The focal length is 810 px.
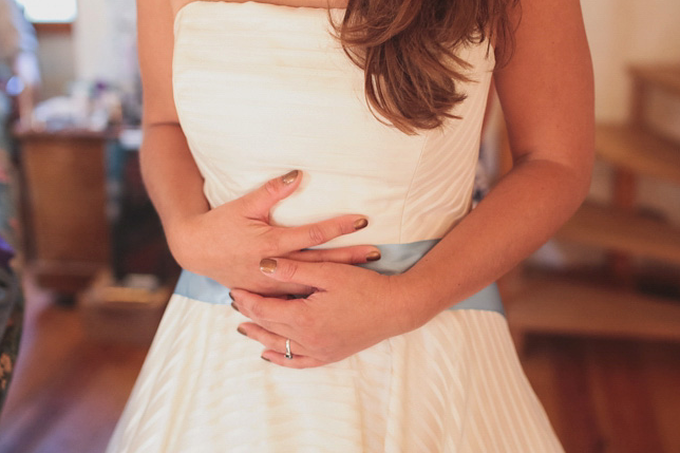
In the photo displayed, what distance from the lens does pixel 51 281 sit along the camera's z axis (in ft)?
10.1

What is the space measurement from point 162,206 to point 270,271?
23 cm

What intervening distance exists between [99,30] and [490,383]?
9.63 feet

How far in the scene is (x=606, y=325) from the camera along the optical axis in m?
2.51

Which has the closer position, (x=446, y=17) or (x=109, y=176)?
(x=446, y=17)

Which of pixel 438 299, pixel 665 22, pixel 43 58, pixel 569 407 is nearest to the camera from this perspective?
pixel 438 299

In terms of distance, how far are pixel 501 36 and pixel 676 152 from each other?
2068 mm

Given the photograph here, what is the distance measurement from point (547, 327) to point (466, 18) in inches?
72.3

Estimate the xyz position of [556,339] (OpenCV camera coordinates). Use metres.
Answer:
(0.75, 0.39, 2.77)

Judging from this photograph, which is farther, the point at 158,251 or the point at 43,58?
the point at 43,58

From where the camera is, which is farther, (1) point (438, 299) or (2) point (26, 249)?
(2) point (26, 249)

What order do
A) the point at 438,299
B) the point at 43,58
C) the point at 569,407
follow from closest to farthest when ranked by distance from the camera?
1. the point at 438,299
2. the point at 569,407
3. the point at 43,58

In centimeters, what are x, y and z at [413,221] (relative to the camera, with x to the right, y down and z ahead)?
(8, -1, 93)

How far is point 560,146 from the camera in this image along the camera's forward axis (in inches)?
36.6

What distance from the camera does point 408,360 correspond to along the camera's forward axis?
35.3 inches

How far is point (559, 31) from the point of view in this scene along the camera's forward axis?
35.1 inches

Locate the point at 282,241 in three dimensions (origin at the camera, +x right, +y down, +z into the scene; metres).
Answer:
(-0.06, 0.02, 0.88)

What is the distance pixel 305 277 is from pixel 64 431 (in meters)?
1.70

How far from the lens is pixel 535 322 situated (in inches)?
99.9

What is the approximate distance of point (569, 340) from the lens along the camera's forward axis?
2765 mm

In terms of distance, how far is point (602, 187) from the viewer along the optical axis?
124 inches

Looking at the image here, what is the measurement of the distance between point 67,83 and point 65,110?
0.95 metres

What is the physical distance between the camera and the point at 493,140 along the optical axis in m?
2.90
